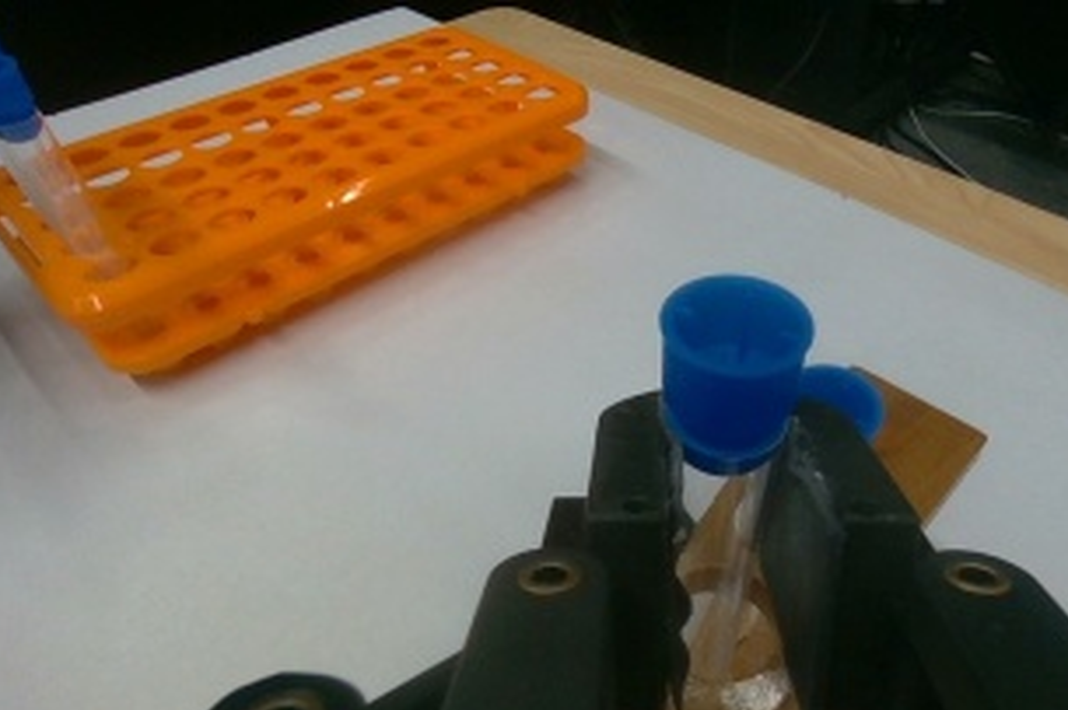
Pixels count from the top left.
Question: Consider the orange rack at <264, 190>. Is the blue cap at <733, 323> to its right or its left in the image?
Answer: right

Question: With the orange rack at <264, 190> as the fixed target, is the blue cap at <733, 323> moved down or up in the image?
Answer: up

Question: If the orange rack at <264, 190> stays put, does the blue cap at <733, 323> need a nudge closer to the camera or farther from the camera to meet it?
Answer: farther

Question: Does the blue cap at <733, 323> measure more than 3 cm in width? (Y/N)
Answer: N

